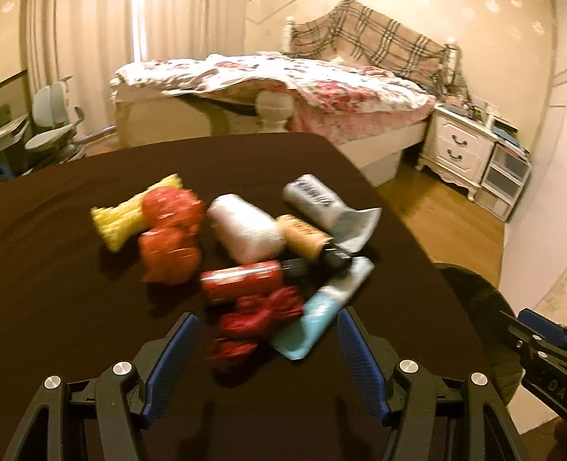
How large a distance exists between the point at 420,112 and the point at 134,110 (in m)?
1.802

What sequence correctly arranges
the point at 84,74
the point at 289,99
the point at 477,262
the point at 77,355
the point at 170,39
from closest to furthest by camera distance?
the point at 77,355 < the point at 289,99 < the point at 477,262 < the point at 84,74 < the point at 170,39

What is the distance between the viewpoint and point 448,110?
58.58 inches

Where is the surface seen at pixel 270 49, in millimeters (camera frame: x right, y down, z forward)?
(-121, -2268, 2711)

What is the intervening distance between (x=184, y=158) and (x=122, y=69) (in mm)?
1690

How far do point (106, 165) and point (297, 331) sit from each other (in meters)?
0.368

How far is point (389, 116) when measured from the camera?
3.550 feet

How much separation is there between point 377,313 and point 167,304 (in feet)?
0.475

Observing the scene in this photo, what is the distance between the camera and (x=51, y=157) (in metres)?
1.538

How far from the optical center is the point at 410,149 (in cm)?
189.4

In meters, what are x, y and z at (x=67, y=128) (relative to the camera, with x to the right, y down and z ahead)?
(-1.683, -0.867, 1.434)

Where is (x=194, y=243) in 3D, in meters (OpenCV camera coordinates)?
(-0.063, 0.009, 0.177)

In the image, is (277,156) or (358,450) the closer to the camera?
(358,450)

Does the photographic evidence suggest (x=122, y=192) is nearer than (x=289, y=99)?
Yes

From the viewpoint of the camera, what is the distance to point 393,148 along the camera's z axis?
4.428 feet

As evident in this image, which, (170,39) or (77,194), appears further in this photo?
(170,39)

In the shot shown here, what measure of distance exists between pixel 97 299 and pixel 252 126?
2.211ft

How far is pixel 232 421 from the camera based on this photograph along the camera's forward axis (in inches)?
4.23

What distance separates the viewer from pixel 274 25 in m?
2.514

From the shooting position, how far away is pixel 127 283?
169mm

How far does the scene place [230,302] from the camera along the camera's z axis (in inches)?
6.09

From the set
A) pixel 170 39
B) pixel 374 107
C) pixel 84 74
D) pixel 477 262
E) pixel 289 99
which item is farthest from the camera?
pixel 170 39

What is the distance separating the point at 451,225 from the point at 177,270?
1576 mm
